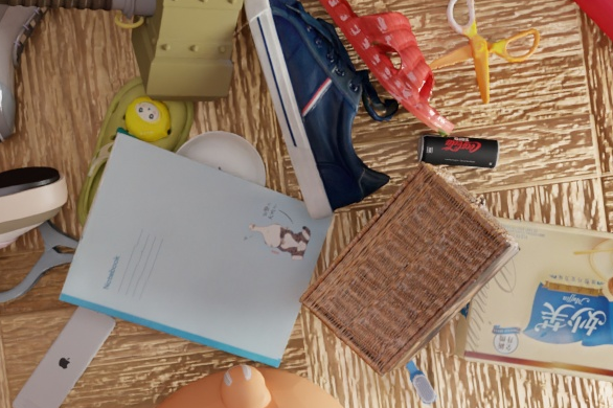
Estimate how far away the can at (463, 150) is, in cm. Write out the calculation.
Edges: (418, 148), (498, 154)
Real size across the line of sight ~ 8.5 cm
Apparent size = sqrt((498 - 418)**2 + (154 - 148)**2) = 80 px
Focal length ~ 960 px
Distance from the camera = focal length * real size / apparent size = 960 * 8.5 / 80 = 102.0 cm
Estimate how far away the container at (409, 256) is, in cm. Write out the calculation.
Edges: (474, 200), (341, 340)
Real size across the line of sight ~ 19.2 cm
Apparent size = sqrt((474 - 341)**2 + (340 - 200)**2) = 193 px
Distance from the camera = focal length * real size / apparent size = 960 * 19.2 / 193 = 95.5 cm
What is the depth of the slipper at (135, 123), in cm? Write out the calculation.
Edges: (140, 79), (80, 224)
Real size across the line of sight ~ 16.6 cm
Apparent size = sqrt((140 - 80)**2 + (224 - 79)**2) = 157 px
Distance from the camera = focal length * real size / apparent size = 960 * 16.6 / 157 = 101.5 cm
